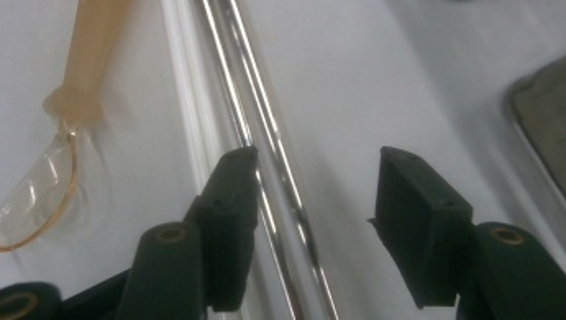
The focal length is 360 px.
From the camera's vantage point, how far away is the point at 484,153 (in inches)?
5.54

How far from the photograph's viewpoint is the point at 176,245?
65 mm

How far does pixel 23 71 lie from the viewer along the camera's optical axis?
14.4 cm

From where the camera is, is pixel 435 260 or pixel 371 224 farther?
pixel 371 224

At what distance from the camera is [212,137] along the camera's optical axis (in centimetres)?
14.1

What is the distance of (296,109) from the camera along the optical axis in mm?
143

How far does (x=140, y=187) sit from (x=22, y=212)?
46 mm

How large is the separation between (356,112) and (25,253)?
0.139m

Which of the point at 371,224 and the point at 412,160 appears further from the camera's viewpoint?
the point at 371,224

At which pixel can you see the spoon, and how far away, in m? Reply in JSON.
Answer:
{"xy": [63, 141], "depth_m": 0.137}

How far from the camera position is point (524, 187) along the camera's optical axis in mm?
139

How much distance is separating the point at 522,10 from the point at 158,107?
15.7 centimetres

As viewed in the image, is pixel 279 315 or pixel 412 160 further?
pixel 279 315

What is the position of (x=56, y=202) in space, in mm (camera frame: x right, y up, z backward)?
(-87, -16, -138)

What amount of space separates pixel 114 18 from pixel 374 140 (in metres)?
0.111

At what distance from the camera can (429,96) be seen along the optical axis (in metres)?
0.143

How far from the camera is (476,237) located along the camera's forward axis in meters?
0.066

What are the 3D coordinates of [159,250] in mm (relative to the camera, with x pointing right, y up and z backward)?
(-22, -16, -64)
